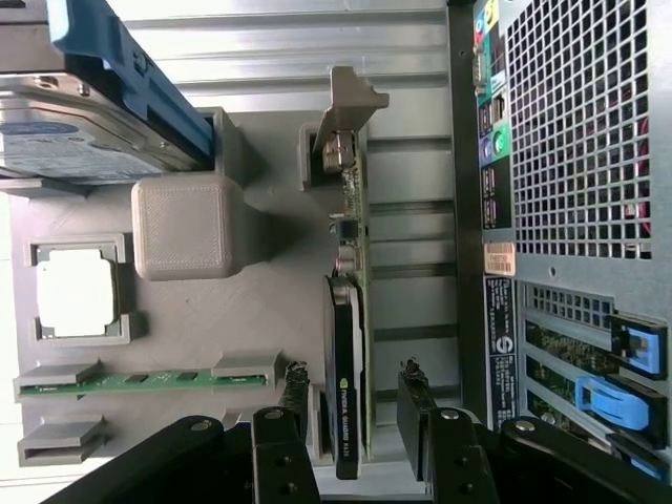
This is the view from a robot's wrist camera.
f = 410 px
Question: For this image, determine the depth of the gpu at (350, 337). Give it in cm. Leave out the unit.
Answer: 18.0

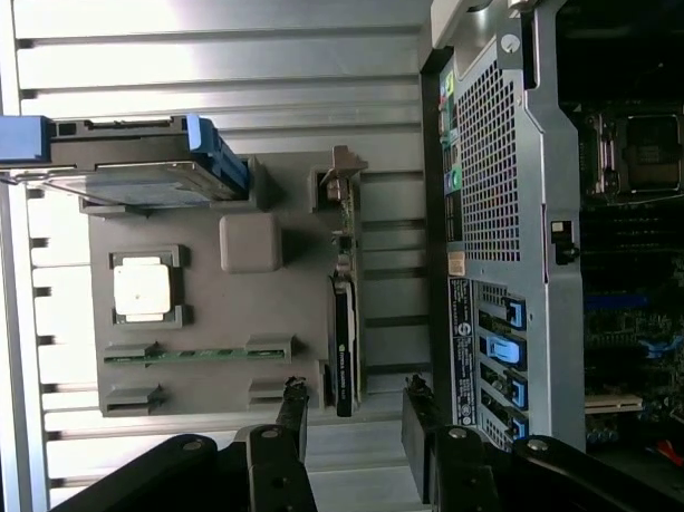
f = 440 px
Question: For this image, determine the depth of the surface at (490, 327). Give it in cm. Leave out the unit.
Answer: 33.3

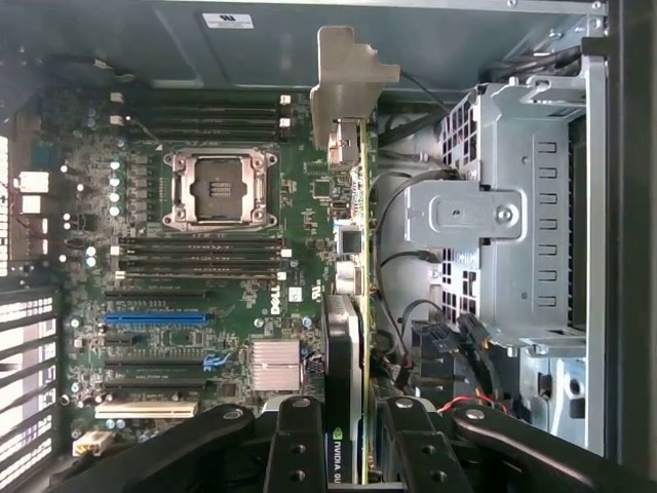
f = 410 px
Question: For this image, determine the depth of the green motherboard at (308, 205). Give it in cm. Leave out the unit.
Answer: 37.0

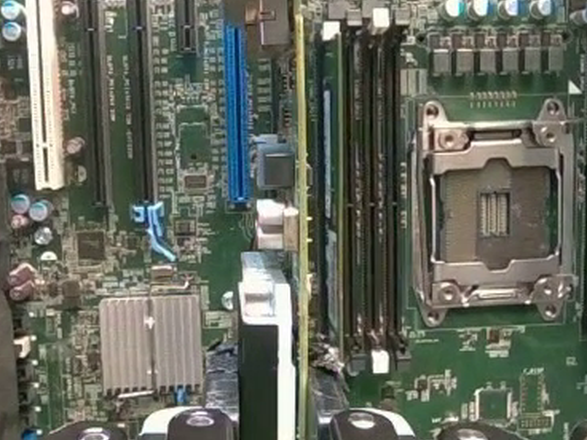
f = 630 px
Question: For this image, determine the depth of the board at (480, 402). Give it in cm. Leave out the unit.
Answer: 31.0

